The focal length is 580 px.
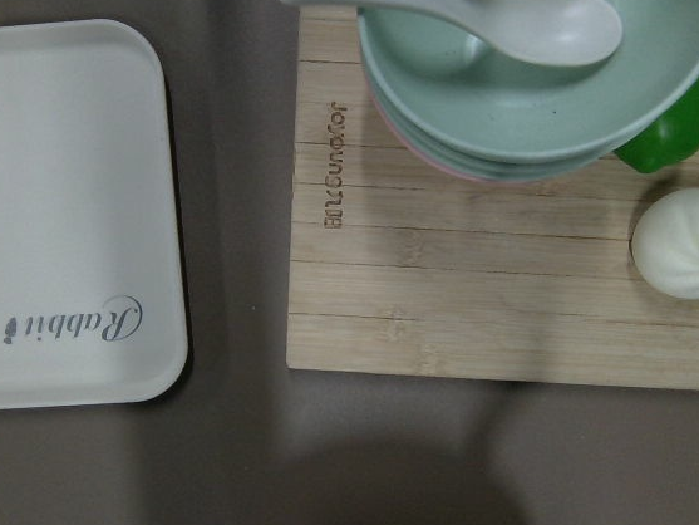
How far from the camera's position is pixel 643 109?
215mm

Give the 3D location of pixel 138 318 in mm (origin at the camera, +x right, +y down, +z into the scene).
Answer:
(-130, 34, 355)

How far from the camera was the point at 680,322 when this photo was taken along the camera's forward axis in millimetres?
335

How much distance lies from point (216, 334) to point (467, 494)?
0.605ft

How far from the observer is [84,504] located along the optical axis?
36.4 centimetres

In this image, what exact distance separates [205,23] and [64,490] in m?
0.30

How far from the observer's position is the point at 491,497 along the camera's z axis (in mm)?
359

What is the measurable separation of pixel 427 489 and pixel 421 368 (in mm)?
81

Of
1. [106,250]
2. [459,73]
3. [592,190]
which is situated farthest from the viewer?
[106,250]

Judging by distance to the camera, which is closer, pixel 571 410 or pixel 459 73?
pixel 459 73

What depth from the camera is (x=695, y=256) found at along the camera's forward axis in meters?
0.30

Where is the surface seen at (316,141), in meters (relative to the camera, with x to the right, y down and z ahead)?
(-0.018, -0.069, 0.330)

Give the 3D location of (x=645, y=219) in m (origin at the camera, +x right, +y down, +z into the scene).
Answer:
(0.162, -0.024, 0.319)

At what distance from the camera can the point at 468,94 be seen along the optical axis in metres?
0.27

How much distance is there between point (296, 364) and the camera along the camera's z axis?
13.48 inches

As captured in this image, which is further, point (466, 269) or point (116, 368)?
point (116, 368)

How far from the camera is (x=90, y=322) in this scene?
0.36 metres

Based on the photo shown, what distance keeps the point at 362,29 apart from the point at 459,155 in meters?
0.06

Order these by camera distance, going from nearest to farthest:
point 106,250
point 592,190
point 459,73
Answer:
point 459,73 < point 592,190 < point 106,250

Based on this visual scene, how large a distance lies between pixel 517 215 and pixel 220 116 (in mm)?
183

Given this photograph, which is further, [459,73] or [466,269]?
[466,269]

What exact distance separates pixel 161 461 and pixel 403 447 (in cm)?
15.2

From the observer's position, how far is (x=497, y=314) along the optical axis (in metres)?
0.34
